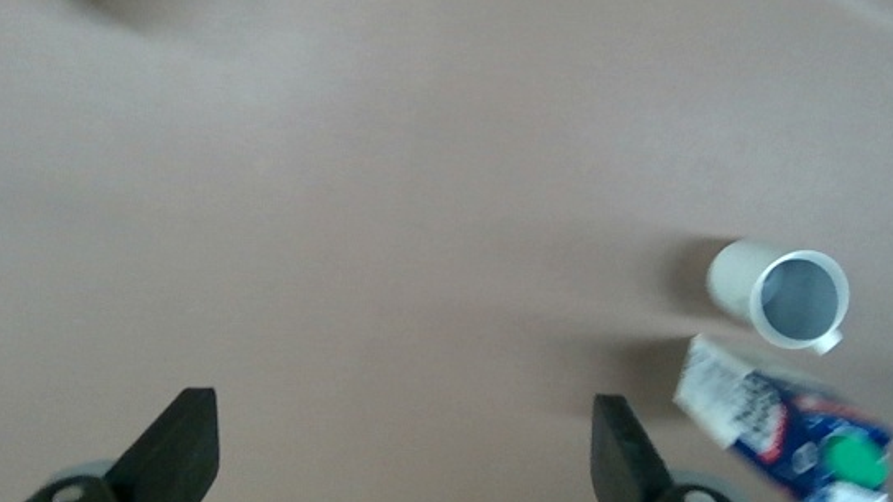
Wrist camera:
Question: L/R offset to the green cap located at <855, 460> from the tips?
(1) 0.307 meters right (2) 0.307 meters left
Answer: 1

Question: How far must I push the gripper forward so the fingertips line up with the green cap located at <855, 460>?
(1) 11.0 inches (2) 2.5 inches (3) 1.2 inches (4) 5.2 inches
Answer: 1

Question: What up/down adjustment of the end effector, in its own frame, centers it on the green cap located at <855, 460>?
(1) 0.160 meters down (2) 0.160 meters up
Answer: 1

